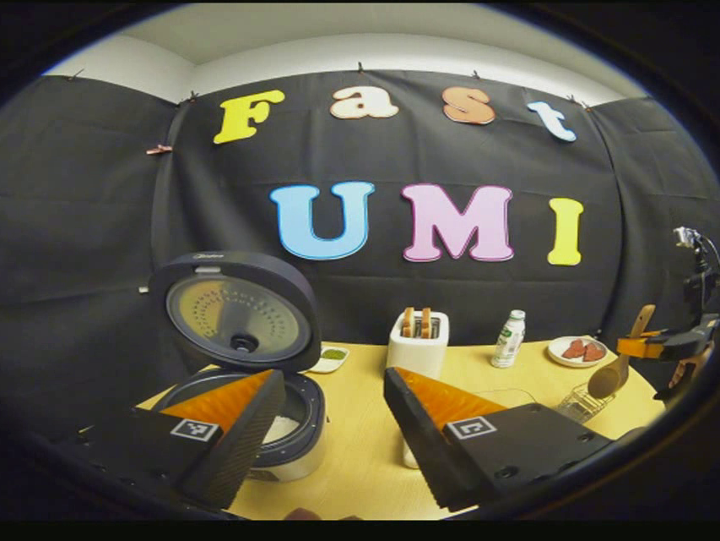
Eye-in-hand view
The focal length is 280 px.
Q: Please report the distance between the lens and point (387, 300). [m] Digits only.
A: 0.875
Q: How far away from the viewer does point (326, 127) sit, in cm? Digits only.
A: 79.8
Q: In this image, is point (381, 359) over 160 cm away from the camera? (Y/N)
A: N
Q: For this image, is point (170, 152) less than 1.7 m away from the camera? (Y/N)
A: Y
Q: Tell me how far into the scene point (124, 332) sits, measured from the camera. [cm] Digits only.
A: 75.3
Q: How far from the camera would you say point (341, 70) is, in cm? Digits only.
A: 76.8
